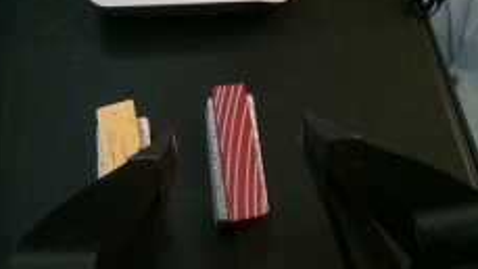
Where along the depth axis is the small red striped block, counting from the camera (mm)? ~222 millimetres.
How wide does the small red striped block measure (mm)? ~34 millimetres.
